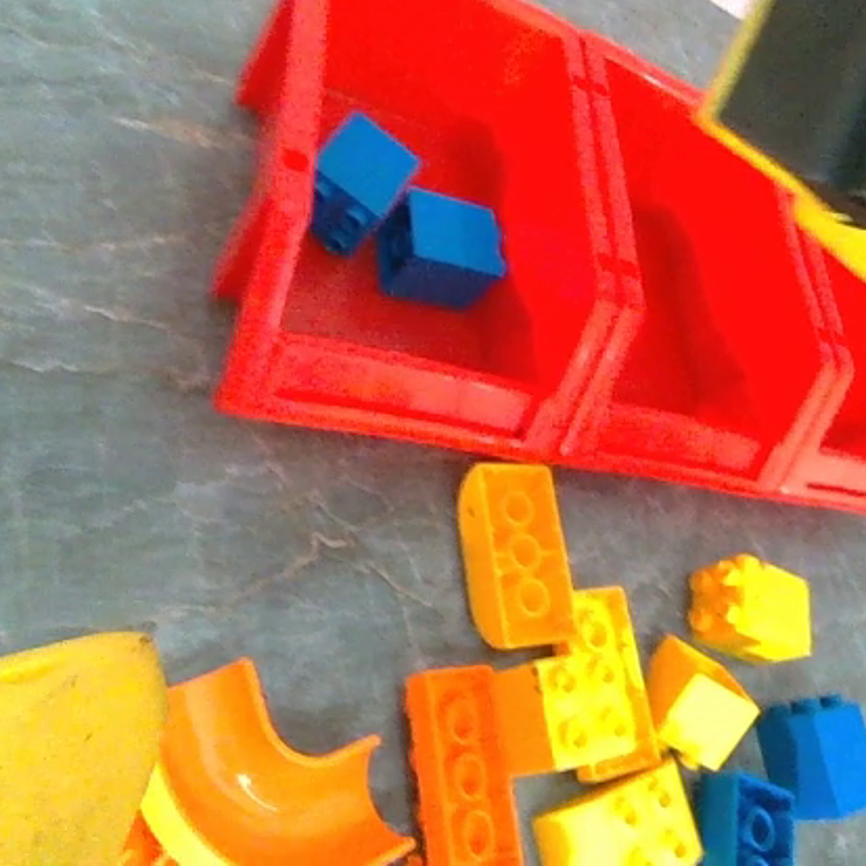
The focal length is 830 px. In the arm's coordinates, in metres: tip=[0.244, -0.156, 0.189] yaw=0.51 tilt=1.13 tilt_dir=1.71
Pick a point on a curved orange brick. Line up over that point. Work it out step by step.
Curved orange brick: at (270, 804)
Where the gripper would land: (179, 777)
Gap right in the image ~ 0.026 m
Gap up in the image ~ -0.004 m
Image right, in the arm's axes = (cos(yaw), sin(yaw)) = (cos(0.51), sin(0.51)) = (0.873, 0.488)
Image up, in the arm's axes = (-sin(yaw), cos(yaw)) = (-0.488, 0.873)
Move = gap right * image right + gap up * image up = 0.026 * (0.873, 0.488) + (-0.004) * (-0.488, 0.873) = (0.025, 0.009) m
Target = tip + move = (0.244, -0.156) + (0.025, 0.009) = (0.269, -0.147) m
Length of the move = sqrt(0.025**2 + 0.009**2) = 0.027 m
Lined up already (within 0.02 m)? 0.027 >= 0.02, so no
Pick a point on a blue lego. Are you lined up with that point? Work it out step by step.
Blue lego: at (818, 751)
Where the gripper would land: (179, 777)
Gap right in the image ~ 0.235 m
Gap up in the image ~ 0.020 m
Image right, in the arm's axes = (cos(yaw), sin(yaw)) = (cos(0.51), sin(0.51)) = (0.873, 0.488)
Image up, in the arm's axes = (-sin(yaw), cos(yaw)) = (-0.488, 0.873)
Move = gap right * image right + gap up * image up = 0.235 * (0.873, 0.488) + 0.020 * (-0.488, 0.873) = (0.195, 0.132) m
Target = tip + move = (0.244, -0.156) + (0.195, 0.132) = (0.439, -0.024) m
Length of the move = sqrt(0.195**2 + 0.132**2) = 0.235 m
Lined up (within 0.02 m)? 0.235 >= 0.02, so no
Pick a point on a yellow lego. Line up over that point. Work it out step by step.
Yellow lego: at (708, 710)
Where the gripper would land: (179, 777)
Gap right in the image ~ 0.180 m
Gap up in the image ~ 0.031 m
Image right, in the arm's axes = (cos(yaw), sin(yaw)) = (cos(0.51), sin(0.51)) = (0.873, 0.488)
Image up, in the arm's axes = (-sin(yaw), cos(yaw)) = (-0.488, 0.873)
Move = gap right * image right + gap up * image up = 0.180 * (0.873, 0.488) + 0.031 * (-0.488, 0.873) = (0.142, 0.115) m
Target = tip + move = (0.244, -0.156) + (0.142, 0.115) = (0.386, -0.041) m
Length of the move = sqrt(0.142**2 + 0.115**2) = 0.183 m
Lined up already (within 0.02 m)? 0.183 >= 0.02, so no
